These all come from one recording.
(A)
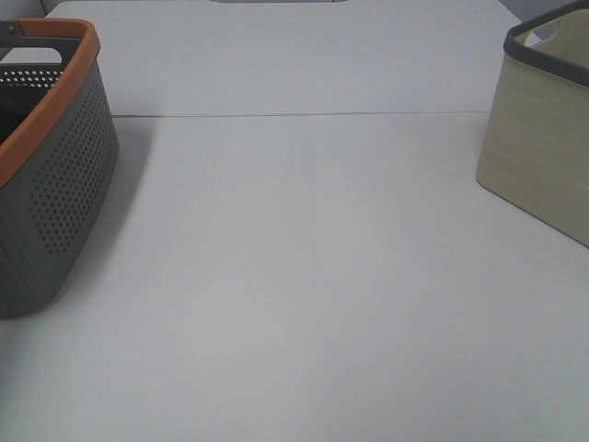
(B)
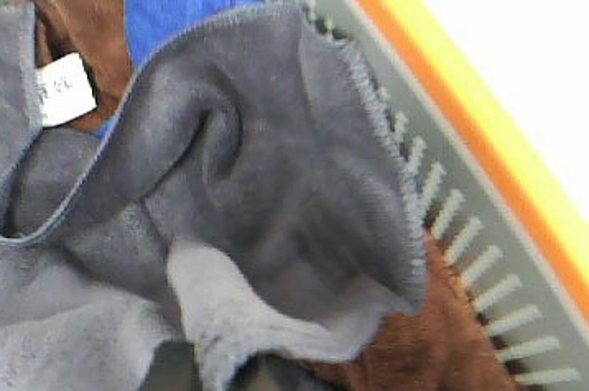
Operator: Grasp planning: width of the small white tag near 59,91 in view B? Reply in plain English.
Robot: To fit around the small white tag near 59,91 in view B, the fingers should spread 2.5cm.
